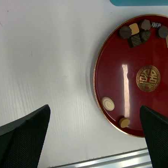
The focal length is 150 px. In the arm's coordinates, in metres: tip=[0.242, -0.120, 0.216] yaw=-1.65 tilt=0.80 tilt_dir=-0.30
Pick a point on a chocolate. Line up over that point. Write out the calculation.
Chocolate: pixel (135, 39)
Spot straight below the gripper: (76, 90)
Gap right in the picture ≈ 0.136 m
Gap up in the picture ≈ 0.118 m
Picture right, in the arm's axes = (cos(yaw), sin(yaw)) = (cos(-1.65), sin(-1.65)) = (-0.079, -0.997)
Picture up, in the arm's axes = (-sin(yaw), cos(yaw)) = (0.997, -0.079)
Move = gap right × picture right + gap up × picture up = 0.136 × (-0.079, -0.997) + 0.118 × (0.997, -0.079) = (0.107, -0.145) m
Target = tip + move = (0.242, -0.120) + (0.107, -0.145) = (0.349, -0.265) m
Length of the move = √(0.107² + (-0.145)²) = 0.180 m
Lined up before moving (within 0.02 m)? 0.180 ≥ 0.02, so no
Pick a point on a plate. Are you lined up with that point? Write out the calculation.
Plate: pixel (116, 86)
Spot straight below the gripper: (76, 90)
Gap right in the picture ≈ 0.098 m
Gap up in the picture ≈ 0.009 m
Picture right, in the arm's axes = (cos(yaw), sin(yaw)) = (cos(-1.65), sin(-1.65)) = (-0.079, -0.997)
Picture up, in the arm's axes = (-sin(yaw), cos(yaw)) = (0.997, -0.079)
Move = gap right × picture right + gap up × picture up = 0.098 × (-0.079, -0.997) + 0.009 × (0.997, -0.079) = (0.001, -0.098) m
Target = tip + move = (0.242, -0.120) + (0.001, -0.098) = (0.243, -0.218) m
Length of the move = √(0.001² + (-0.098)²) = 0.098 m
Lined up (within 0.02 m)? 0.098 ≥ 0.02, so no
